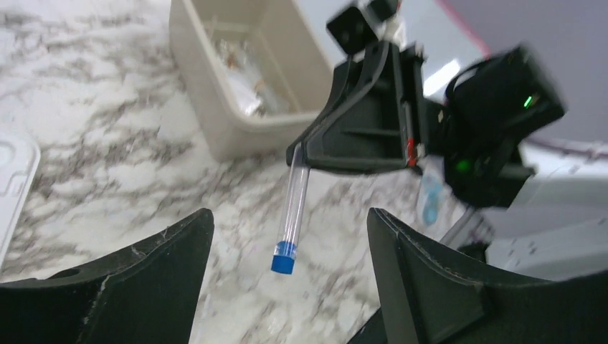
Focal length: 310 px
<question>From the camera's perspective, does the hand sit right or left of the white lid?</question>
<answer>right</answer>
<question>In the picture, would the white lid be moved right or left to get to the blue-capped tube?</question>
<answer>right</answer>
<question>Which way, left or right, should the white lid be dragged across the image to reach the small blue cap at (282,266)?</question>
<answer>right</answer>
